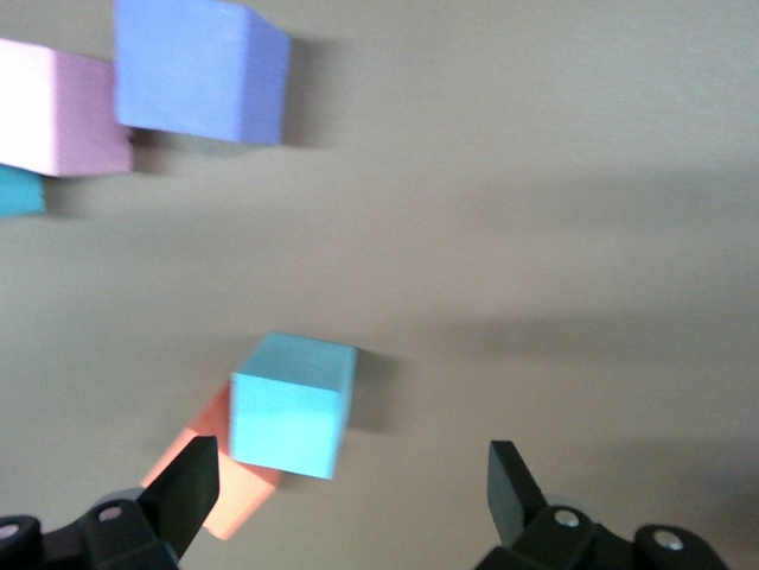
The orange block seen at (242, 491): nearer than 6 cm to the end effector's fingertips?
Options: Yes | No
No
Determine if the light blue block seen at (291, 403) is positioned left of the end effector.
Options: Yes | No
Yes
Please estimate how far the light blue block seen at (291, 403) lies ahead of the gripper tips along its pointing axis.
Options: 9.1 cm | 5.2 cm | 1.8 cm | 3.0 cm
9.1 cm
